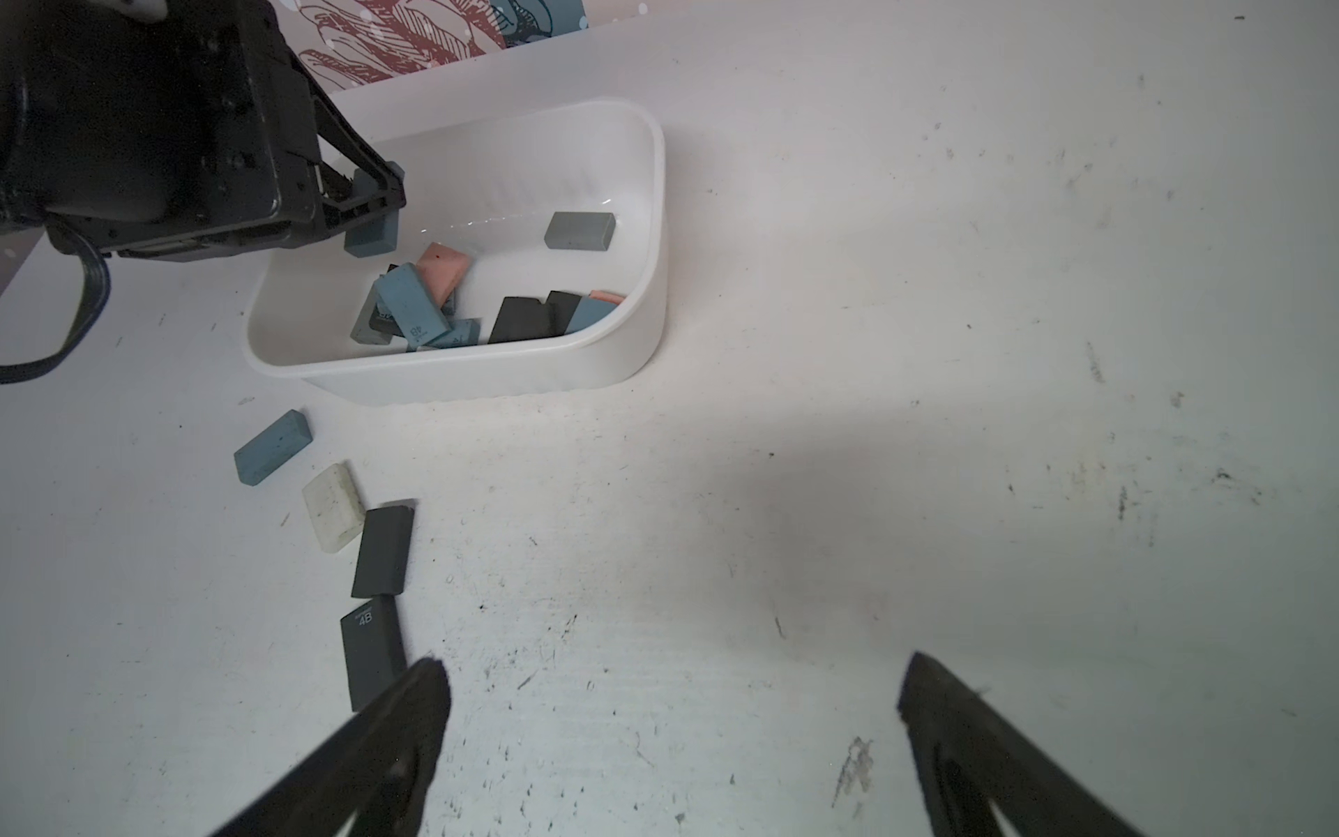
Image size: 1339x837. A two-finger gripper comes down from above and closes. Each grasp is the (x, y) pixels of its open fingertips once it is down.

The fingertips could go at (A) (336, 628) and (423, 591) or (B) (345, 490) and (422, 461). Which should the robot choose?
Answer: A

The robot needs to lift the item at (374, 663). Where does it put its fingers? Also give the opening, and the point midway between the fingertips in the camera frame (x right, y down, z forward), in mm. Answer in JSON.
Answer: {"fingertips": [[338, 605], [422, 586]], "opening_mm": 51, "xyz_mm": [-158, 92, 255]}

